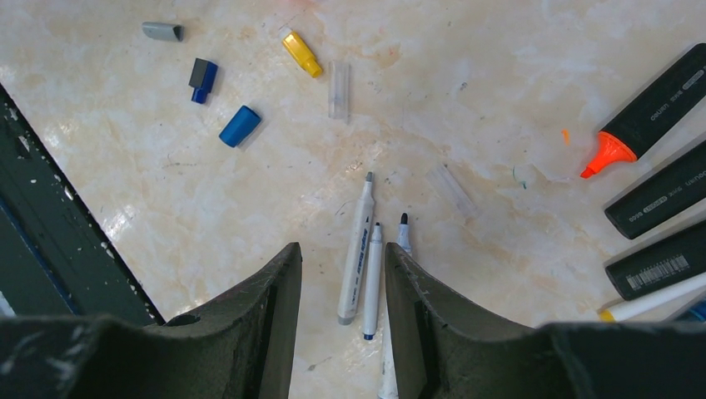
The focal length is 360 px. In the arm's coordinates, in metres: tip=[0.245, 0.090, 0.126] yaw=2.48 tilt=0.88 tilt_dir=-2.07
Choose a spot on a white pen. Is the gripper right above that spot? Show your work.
White pen: pixel (364, 208)
Going straight down, the gripper lands at: (375, 230)
Error right in the image ≈ -0.007 m
Error up in the image ≈ 0.016 m
Image right, in the arm's axes = (cos(yaw), sin(yaw)) = (cos(2.48), sin(2.48)) = (-0.789, 0.614)
Image up, in the arm's axes = (-sin(yaw), cos(yaw)) = (-0.614, -0.789)
Move = error right * image right + error up * image up = -0.007 * (-0.789, 0.614) + 0.016 * (-0.614, -0.789) = (-0.004, -0.017) m
New position = tip + move = (0.245, 0.090) + (-0.004, -0.017) = (0.241, 0.073) m
Distance to move = sqrt((-0.004)^2 + (-0.017)^2) = 0.017 m
Lined up (within 0.02 m)? 0.017 < 0.02, so yes
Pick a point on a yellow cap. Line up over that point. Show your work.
Yellow cap: pixel (292, 41)
Going straight down, the gripper lands at: (375, 230)
Error right in the image ≈ -0.060 m
Error up in the image ≈ 0.136 m
Image right, in the arm's axes = (cos(yaw), sin(yaw)) = (cos(2.48), sin(2.48)) = (-0.789, 0.614)
Image up, in the arm's axes = (-sin(yaw), cos(yaw)) = (-0.614, -0.789)
Move = error right * image right + error up * image up = -0.060 * (-0.789, 0.614) + 0.136 * (-0.614, -0.789) = (-0.036, -0.144) m
New position = tip + move = (0.245, 0.090) + (-0.036, -0.144) = (0.209, -0.054) m
Distance to move = sqrt((-0.036)^2 + (-0.144)^2) = 0.148 m
Lined up to begin with (within 0.02 m)? 0.148 >= 0.02, so no
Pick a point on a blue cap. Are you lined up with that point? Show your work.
Blue cap: pixel (246, 120)
Going straight down, the gripper lands at: (375, 230)
Error right in the image ≈ -0.097 m
Error up in the image ≈ 0.080 m
Image right, in the arm's axes = (cos(yaw), sin(yaw)) = (cos(2.48), sin(2.48)) = (-0.789, 0.614)
Image up, in the arm's axes = (-sin(yaw), cos(yaw)) = (-0.614, -0.789)
Move = error right * image right + error up * image up = -0.097 * (-0.789, 0.614) + 0.080 * (-0.614, -0.789) = (0.027, -0.123) m
New position = tip + move = (0.245, 0.090) + (0.027, -0.123) = (0.272, -0.033) m
Distance to move = sqrt(0.027^2 + (-0.123)^2) = 0.126 m
Lined up (within 0.02 m)? 0.126 >= 0.02, so no
